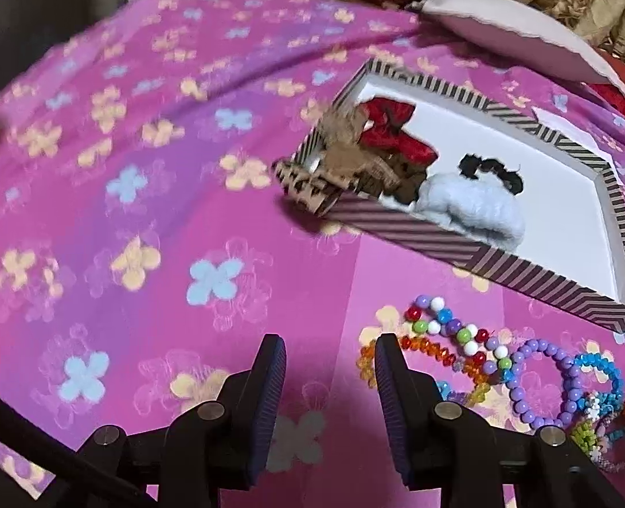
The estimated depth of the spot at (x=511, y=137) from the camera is 14.0 in.
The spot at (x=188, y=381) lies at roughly 7.5 in from the camera.
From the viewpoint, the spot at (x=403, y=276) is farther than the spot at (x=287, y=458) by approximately 2.8 in.
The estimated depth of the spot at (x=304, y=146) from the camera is 10.2 in.
